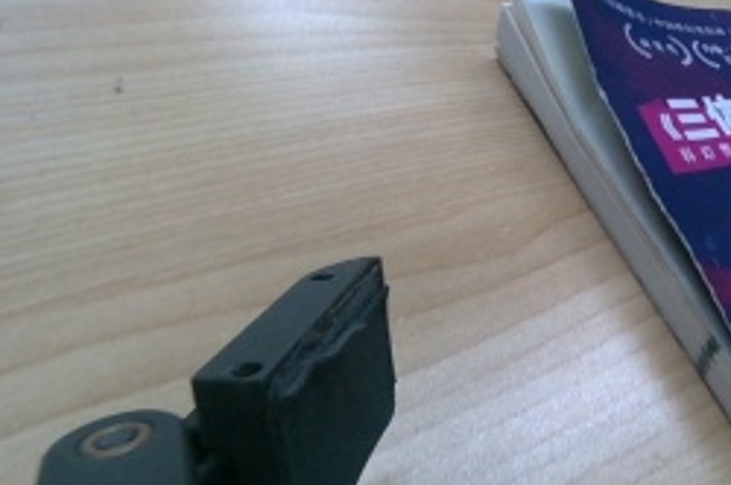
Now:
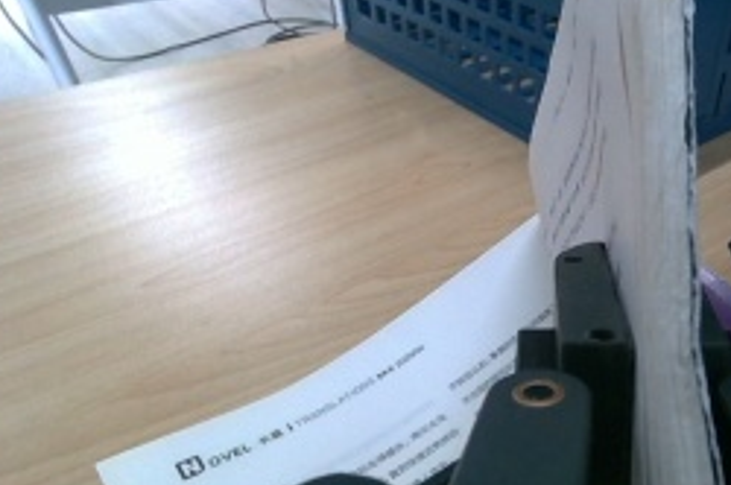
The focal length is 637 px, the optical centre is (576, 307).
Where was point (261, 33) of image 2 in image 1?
out of view
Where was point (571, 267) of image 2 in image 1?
on the gripper
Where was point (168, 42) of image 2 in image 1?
out of view
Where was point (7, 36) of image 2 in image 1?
out of view
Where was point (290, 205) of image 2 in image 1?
out of view
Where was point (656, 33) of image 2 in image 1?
out of view
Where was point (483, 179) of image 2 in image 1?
out of view
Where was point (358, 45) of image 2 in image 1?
out of view
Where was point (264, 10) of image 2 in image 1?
out of view
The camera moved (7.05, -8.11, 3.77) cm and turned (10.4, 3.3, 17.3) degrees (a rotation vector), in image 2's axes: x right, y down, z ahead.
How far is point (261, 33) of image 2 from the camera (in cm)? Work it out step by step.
In image 1: out of view, so can't triangulate
Depth ≈ 198.8 cm
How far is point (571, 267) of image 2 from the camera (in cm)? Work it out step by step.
In image 1: it moves with the camera, so can't triangulate
Depth ≈ 10.4 cm
